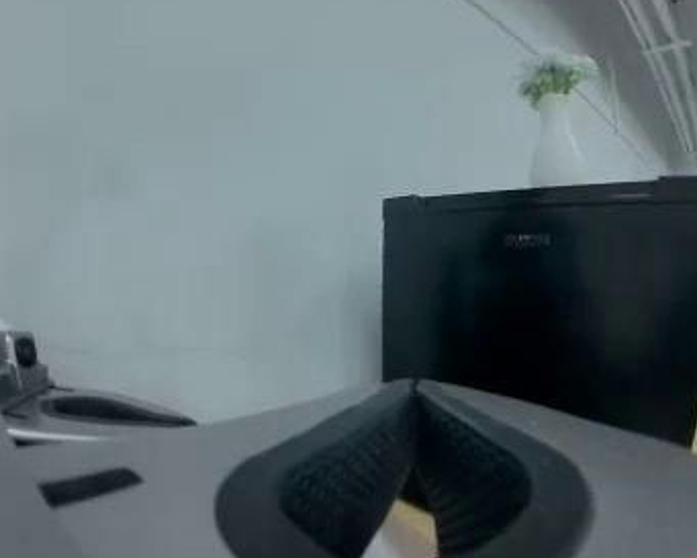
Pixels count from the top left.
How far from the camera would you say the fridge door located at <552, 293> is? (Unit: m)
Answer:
~0.289 meters
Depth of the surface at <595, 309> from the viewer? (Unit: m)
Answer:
~0.260 meters
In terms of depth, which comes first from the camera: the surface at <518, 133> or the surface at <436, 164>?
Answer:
the surface at <436, 164>
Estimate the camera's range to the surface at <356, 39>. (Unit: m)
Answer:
~0.677 meters
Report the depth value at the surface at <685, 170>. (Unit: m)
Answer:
~2.858 meters
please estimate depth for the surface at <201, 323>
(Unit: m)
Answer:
~0.593 meters
